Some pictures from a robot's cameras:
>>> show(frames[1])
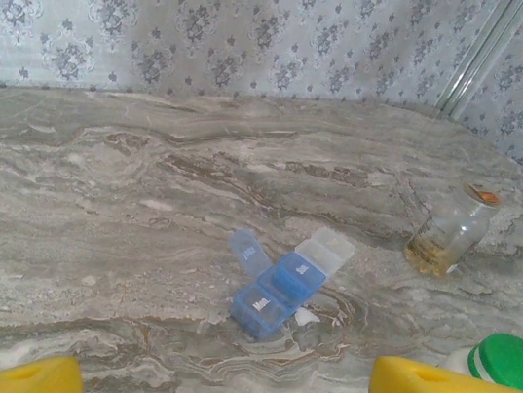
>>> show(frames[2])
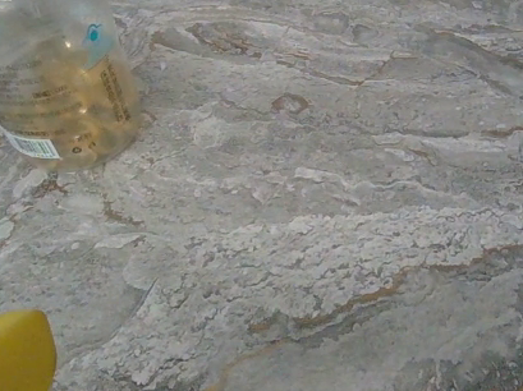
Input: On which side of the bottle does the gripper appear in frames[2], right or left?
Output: right
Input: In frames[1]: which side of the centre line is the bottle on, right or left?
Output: right
